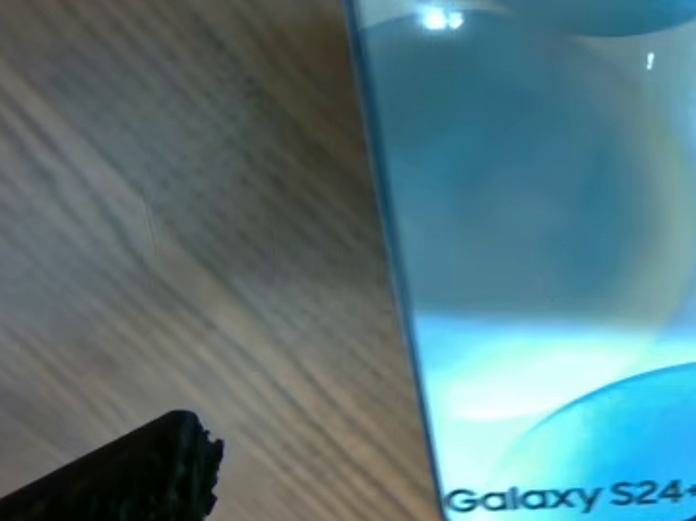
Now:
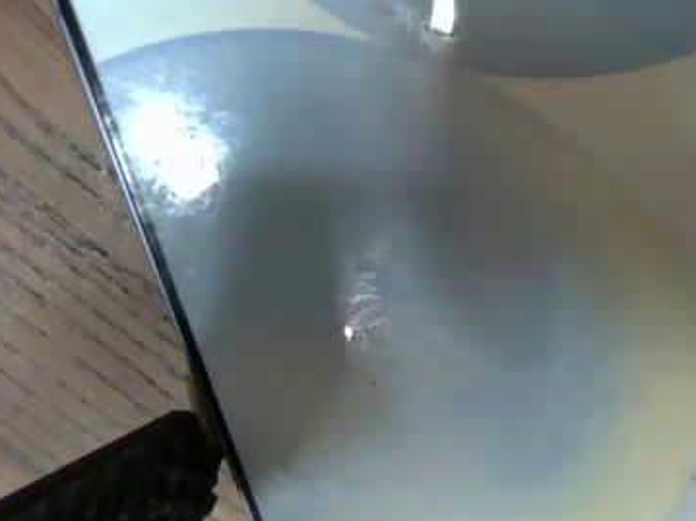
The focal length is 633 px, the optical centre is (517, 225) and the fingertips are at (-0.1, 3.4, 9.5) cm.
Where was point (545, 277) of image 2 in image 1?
[600, 158]
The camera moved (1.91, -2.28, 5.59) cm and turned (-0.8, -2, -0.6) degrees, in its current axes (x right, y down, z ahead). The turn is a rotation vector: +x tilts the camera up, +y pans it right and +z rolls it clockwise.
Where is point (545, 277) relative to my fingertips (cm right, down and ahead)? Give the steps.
Same point in image 1: (600, 158)
Lens distortion: small
Without the rotation = (600, 158) rotated by (0.8, 2, 0.6) degrees = (623, 150)
Parallax in y = 150 − 277 = -127 px
Pixels from centre = 150 − 225 = -75 px
Depth = (focal length × move down − pixels from centre × move ahead) ÷ parallax = (633 × (-2.28) − (-75) × 5.59) ÷ (-127) = (-1443.24 − (-419.25)) ÷ (-127) = -1023.99 ÷ (-127) = 8.1 cm
Right of the camera = (x − centre x) × depth ÷ focal length = (545 − 517) × 8.1 ÷ 633 = 0.4 cm
Down from the camera = (y − centre y) × depth ÷ focal length = (277 − 225) × 8.1 ÷ 633 = 0.7 cm
From the fingertips = (right, down, depth) − fingertips = (0.4, 0.7, 8.1) − (-0.1, 3.4, 9.5) = (0.5, -2.7, -1.4) cm
Would closing now pinch that exact spot? no
